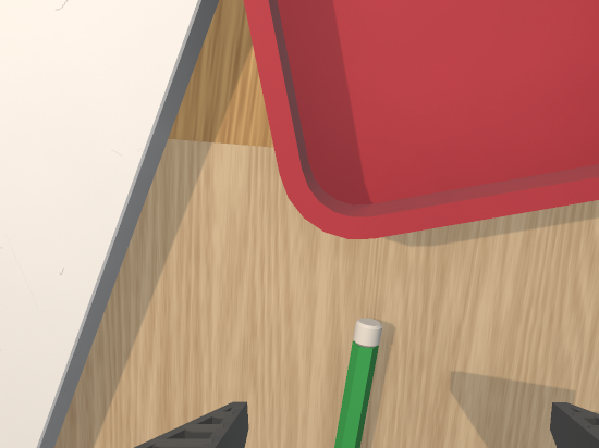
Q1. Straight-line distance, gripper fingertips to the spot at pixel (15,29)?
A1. The spot at pixel (15,29) lies roughly 16.8 cm from the fingertips.

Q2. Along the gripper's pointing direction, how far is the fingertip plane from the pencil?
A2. Ignoring sideways offset, the pencil is ahead of the fingertips along the approach axis by 7.5 cm.

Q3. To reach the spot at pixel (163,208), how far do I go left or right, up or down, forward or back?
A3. In the end effector's own frame, reaching the spot at pixel (163,208) takes a move of 8.3 cm left, 3.6 cm up and 8.7 cm forward.

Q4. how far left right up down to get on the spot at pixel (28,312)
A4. Along its own axes, the gripper should go toward the spot at pixel (28,312) by 12.8 cm left and 0.2 cm up.

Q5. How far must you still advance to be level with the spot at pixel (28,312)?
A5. Depth-wise, along the approach, the spot at pixel (28,312) lies in front of the fingers by 6.5 cm.

